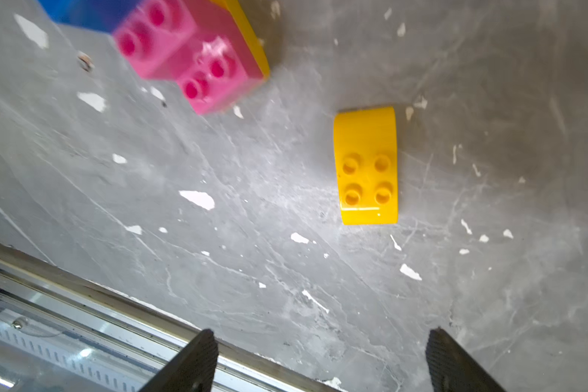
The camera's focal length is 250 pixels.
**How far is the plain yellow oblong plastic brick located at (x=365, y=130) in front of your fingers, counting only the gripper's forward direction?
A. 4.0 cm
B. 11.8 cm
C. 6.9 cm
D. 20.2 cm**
C. 6.9 cm

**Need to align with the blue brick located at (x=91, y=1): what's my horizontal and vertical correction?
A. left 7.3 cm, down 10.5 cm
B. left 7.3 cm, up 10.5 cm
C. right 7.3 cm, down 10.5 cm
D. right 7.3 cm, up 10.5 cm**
B. left 7.3 cm, up 10.5 cm

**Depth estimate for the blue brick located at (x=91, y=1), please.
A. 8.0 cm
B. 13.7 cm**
A. 8.0 cm

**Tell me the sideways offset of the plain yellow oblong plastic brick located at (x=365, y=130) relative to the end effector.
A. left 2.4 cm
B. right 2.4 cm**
B. right 2.4 cm

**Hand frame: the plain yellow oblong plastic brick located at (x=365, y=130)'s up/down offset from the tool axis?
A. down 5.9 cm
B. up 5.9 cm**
B. up 5.9 cm

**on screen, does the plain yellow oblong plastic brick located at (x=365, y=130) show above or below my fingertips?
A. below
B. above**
B. above

